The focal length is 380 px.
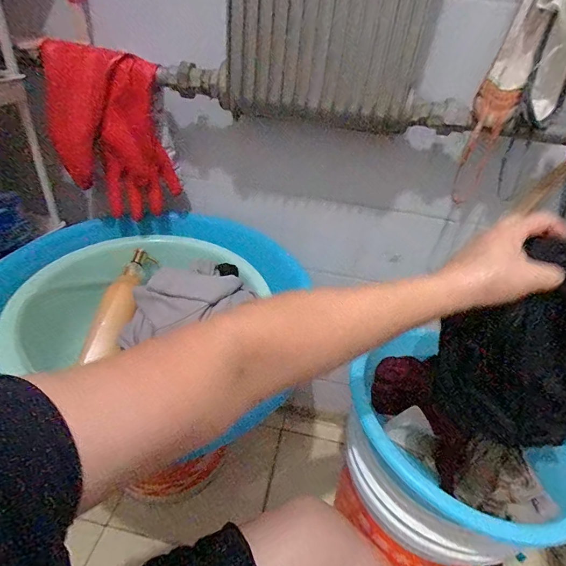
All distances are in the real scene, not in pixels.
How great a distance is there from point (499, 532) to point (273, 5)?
0.678m

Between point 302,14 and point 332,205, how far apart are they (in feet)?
0.932

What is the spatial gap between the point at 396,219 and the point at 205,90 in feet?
1.215

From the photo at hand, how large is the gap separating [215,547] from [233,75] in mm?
642

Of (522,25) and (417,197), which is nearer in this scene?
(522,25)

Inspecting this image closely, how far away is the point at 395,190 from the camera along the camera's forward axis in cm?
64.0

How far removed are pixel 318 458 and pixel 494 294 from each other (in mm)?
768

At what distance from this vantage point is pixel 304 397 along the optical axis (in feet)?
3.226

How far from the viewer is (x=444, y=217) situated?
0.655 m

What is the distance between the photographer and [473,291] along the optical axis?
34.2 centimetres

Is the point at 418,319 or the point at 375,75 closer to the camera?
the point at 418,319

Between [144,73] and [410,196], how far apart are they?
45.0 cm

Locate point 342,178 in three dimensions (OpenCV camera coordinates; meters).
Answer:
(0.098, -0.170, 0.625)

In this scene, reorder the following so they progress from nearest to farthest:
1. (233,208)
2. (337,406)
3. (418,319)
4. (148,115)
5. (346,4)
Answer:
(418,319)
(346,4)
(148,115)
(233,208)
(337,406)

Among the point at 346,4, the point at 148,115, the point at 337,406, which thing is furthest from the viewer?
the point at 337,406

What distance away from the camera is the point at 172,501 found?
80.1 cm

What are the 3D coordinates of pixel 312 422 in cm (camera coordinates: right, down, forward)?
(7.7, 36.0, 98.5)

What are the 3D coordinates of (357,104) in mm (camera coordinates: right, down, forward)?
(99, -237, 507)

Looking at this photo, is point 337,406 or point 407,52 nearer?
point 407,52

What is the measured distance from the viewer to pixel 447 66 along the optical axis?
0.552 m

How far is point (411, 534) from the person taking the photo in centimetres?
53.1

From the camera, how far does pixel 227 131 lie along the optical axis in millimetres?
623

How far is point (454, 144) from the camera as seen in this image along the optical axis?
590mm
